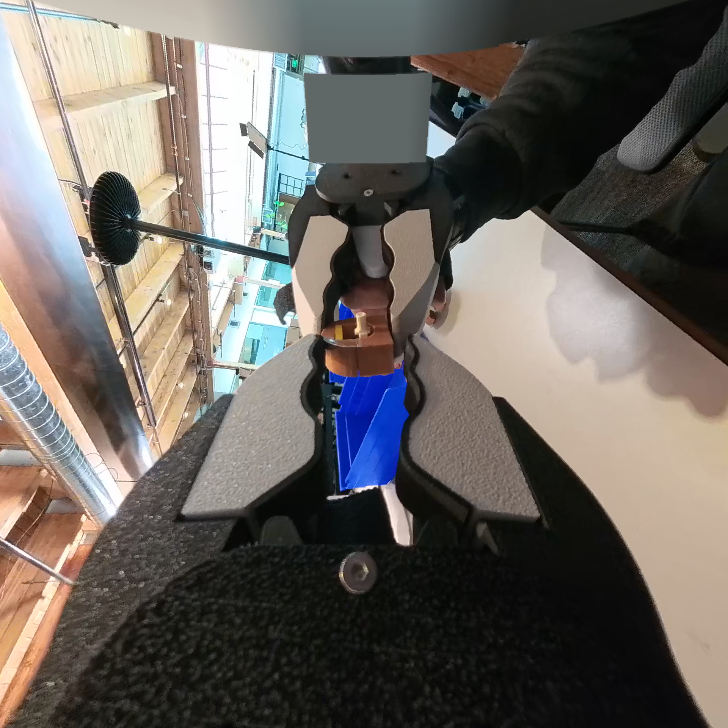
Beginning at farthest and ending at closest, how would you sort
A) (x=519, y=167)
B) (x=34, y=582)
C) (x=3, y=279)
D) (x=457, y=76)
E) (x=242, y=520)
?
(x=34, y=582)
(x=3, y=279)
(x=457, y=76)
(x=519, y=167)
(x=242, y=520)

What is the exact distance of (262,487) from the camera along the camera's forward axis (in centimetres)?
6.6

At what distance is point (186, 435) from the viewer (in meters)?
0.08

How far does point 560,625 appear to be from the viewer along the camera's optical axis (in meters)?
0.04

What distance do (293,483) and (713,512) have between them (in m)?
0.26

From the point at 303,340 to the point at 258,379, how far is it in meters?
0.03

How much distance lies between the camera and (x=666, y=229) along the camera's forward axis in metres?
0.36

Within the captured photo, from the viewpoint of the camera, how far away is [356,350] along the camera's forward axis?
0.13 metres

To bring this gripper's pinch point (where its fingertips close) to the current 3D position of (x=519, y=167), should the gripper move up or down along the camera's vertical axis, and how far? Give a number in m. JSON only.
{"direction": "up", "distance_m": 0.148}

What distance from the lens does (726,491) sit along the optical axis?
17.6 cm

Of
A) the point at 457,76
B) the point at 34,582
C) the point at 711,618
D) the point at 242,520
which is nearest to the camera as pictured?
the point at 242,520

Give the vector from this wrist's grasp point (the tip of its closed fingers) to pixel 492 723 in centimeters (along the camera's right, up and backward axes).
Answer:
(1.6, -5.3, 10.7)

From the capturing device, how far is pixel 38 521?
351.0 cm

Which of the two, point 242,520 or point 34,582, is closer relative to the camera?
point 242,520

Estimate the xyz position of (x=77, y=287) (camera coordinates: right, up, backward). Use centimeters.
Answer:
(-195.5, 51.9, -208.7)

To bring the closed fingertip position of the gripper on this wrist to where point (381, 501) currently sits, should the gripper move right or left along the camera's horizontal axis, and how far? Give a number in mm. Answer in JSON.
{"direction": "right", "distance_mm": 34}

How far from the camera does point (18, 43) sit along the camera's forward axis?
2.40m

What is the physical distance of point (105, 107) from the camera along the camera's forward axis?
315.9 cm

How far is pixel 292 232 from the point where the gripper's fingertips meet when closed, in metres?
0.09

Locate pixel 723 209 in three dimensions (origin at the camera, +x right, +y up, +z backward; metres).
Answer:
(0.357, 0.154, -0.303)

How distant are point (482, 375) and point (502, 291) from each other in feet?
0.36

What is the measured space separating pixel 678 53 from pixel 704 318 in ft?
0.79

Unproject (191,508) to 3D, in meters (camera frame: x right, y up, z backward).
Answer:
(-0.035, -0.029, -0.062)

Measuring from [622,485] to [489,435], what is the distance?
229 millimetres

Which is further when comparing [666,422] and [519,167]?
[519,167]

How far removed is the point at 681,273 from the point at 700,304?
44mm
